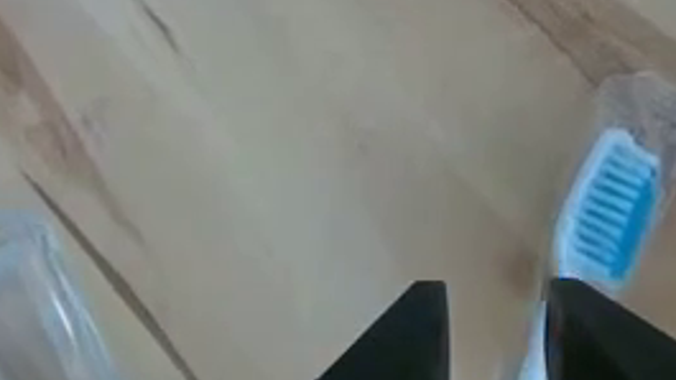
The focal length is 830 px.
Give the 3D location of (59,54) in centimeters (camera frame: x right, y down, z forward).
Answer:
(-7.2, -3.6, 22.6)

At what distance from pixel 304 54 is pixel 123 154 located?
0.055m

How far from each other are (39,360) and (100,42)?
0.086 meters

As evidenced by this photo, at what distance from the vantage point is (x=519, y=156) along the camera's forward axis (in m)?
0.182

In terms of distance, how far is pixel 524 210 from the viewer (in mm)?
182

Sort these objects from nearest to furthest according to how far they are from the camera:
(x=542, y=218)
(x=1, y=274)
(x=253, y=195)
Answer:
(x=542, y=218) < (x=253, y=195) < (x=1, y=274)

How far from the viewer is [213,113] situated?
0.690 feet

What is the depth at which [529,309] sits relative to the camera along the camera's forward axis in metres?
0.182

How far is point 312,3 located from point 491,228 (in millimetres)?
68

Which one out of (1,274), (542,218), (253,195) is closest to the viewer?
(542,218)

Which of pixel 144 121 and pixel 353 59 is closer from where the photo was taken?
pixel 353 59

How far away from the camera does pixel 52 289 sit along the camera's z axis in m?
0.229

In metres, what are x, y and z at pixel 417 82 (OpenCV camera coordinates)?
(0.019, -0.025, 0.191)

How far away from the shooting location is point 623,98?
174 mm

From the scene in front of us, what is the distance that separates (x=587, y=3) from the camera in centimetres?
17.6

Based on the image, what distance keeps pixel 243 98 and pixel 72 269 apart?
2.60 inches

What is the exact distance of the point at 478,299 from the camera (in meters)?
0.186

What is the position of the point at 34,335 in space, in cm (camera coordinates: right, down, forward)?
(-8.0, 3.9, 23.1)

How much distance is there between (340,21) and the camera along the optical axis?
19.7 cm

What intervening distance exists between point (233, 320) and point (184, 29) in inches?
2.89

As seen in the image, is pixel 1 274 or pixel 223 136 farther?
pixel 1 274

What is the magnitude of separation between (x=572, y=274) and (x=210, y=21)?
0.107 m

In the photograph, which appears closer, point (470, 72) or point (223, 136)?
point (470, 72)
